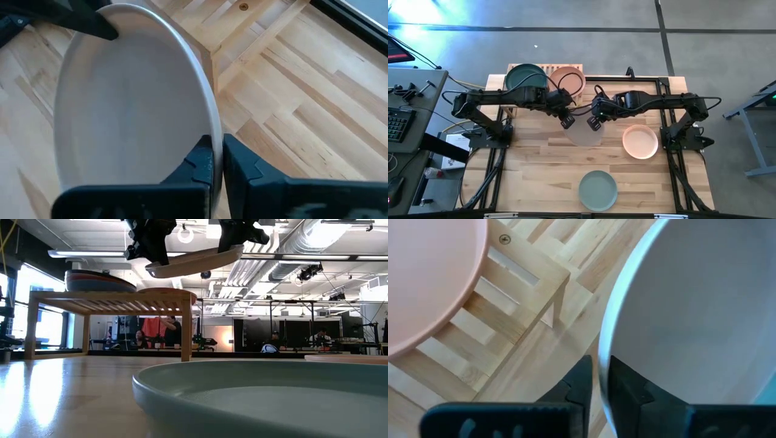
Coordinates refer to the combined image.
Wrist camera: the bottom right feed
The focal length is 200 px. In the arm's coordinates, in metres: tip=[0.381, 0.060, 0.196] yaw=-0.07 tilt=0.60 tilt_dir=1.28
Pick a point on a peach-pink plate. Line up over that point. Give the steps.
Peach-pink plate: at (429, 279)
Going straight down, the gripper lands at: (588, 368)
Offset right in the picture ≈ -0.114 m
Offset up in the picture ≈ 0.059 m
Picture right, in the arm's axes = (cos(yaw), sin(yaw)) = (cos(-0.07), sin(-0.07)) = (0.998, -0.070)
Picture up, in the arm's axes = (-sin(yaw), cos(yaw)) = (0.070, 0.998)
Move = offset right × picture right + offset up × picture up = -0.114 × (0.998, -0.070) + 0.059 × (0.070, 0.998) = (-0.110, 0.067) m
Target = tip + move = (0.381, 0.060) + (-0.110, 0.067) = (0.271, 0.127) m
Length of the move = √((-0.110)² + 0.067²) = 0.129 m
Already lined up (within 0.02 m)? 0.129 ≥ 0.02, so no
